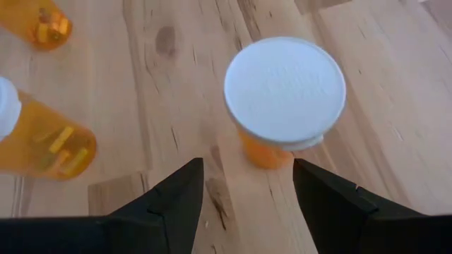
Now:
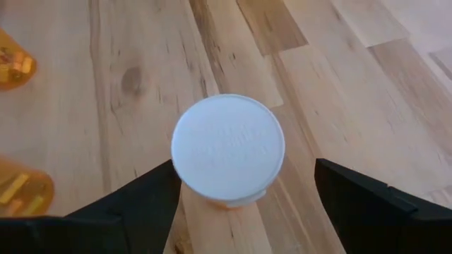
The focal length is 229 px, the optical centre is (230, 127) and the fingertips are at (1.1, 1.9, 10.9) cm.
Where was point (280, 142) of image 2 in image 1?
[340, 84]
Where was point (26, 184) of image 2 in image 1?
[71, 137]
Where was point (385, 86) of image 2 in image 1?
[441, 43]
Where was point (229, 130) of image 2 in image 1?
[284, 72]
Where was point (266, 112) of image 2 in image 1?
[322, 54]
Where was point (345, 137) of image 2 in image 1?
[391, 97]
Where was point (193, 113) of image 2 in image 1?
[245, 56]
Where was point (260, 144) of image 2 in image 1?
[318, 86]
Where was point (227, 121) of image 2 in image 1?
[282, 62]
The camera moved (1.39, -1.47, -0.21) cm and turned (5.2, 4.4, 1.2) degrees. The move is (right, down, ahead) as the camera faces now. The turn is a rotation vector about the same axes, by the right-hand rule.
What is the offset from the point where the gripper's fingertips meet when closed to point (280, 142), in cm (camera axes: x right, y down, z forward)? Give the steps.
Match in image 1: (340, 84)
Lens distortion: small
With the camera's turn undone = (340, 84) rotated by (-5.2, -4.4, -1.2) degrees = (317, 104)
Parallax in y = 104 - 142 = -38 px
Pixels from centre = 104 - 127 = -23 px
Depth = (focal length * move down - pixels from centre * move ahead) / parallax = (229 * (-1.47) - (-23) * (-0.21)) / (-38) = (-336.63 - 4.83) / (-38) = -341.46 / (-38) = 9.0 cm
Right of the camera = (x - centre x) * depth / focal length = (280 - 230) * 9.0 / 229 = 2.0 cm
Down from the camera = (y - centre y) * depth / focal length = (142 - 127) * 9.0 / 229 = 0.6 cm
Offset = (right, down, depth) - fingertips = (2.0, 0.6, 9.0) - (1.1, 1.9, 10.9) = (0.9, -1.3, -1.9) cm
Would closing now pinch that exact spot? no
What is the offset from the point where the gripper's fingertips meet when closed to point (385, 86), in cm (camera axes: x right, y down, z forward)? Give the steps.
Match in image 1: (441, 43)
Lens distortion: small
With the camera's turn undone = (441, 43) rotated by (-5.2, -4.4, -1.2) degrees = (404, 66)
Parallax in y = 66 - 86 = -20 px
Pixels from centre = 66 - 127 = -61 px
Depth = (focal length * move down - pixels from centre * move ahead) / parallax = (229 * (-1.47) - (-61) * (-0.21)) / (-20) = (-336.63 - 12.81) / (-20) = -349.44 / (-20) = 17.5 cm
Right of the camera ≈ 12.0 cm
Down from the camera ≈ -3.2 cm
Offset = (right, down, depth) - fingertips = (12.0, -3.2, 17.5) - (1.1, 1.9, 10.9) = (10.9, -5.1, 6.6) cm
Would closing now pinch that exact spot? no
